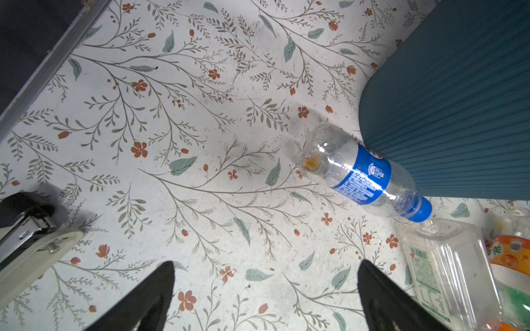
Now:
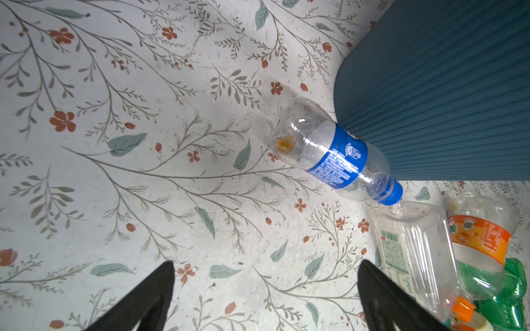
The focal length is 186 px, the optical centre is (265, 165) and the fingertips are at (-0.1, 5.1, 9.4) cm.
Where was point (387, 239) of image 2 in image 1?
[417, 256]
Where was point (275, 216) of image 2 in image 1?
[303, 229]
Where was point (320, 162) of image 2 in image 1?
[344, 180]
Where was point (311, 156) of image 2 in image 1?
[336, 175]
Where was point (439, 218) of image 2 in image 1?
[475, 238]
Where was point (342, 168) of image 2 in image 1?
[365, 187]
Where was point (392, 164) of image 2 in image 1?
[420, 181]
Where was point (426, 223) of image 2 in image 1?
[457, 242]
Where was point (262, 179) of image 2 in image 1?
[290, 194]
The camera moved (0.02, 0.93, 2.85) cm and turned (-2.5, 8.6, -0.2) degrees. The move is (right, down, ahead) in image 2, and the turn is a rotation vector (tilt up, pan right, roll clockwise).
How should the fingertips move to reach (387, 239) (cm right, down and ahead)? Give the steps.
Match in image 1: (417, 256)
Lens distortion: small
With the camera's turn undone = (417, 256) rotated by (2.5, -8.6, 0.2) degrees = (373, 238)
Parallax in x = 373 − 387 = -14 px
Pixels from centre = 373 − 265 = 108 px
Depth = (focal length × move right − pixels from centre × move ahead) / parallax = (186 × 0.02 − 108 × 2.85) / (-14) = (3.72 − 307.8) / (-14) = -304.08 / (-14) = 21.7 cm
Right of the camera ≈ 14.3 cm
Down from the camera ≈ 8.0 cm
Offset = (right, down, depth) − fingertips = (14.3, 8.0, 21.7) − (-0.1, 5.1, 9.4) = (14.4, 2.9, 12.3) cm
Between the fingers? no
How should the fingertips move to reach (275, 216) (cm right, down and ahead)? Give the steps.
Match in image 1: (303, 229)
Lens distortion: small
With the camera's turn undone = (303, 229) rotated by (2.5, -8.6, 0.2) degrees = (274, 219)
Parallax in y = 219 − 216 = 3 px, too small to triangulate
Estimated depth ≈ 20.7 cm
Right of the camera ≈ 1.2 cm
Down from the camera ≈ 5.3 cm
Offset = (right, down, depth) − fingertips = (1.2, 5.3, 20.7) − (-0.1, 5.1, 9.4) = (1.3, 0.2, 11.3) cm
Between the fingers? no
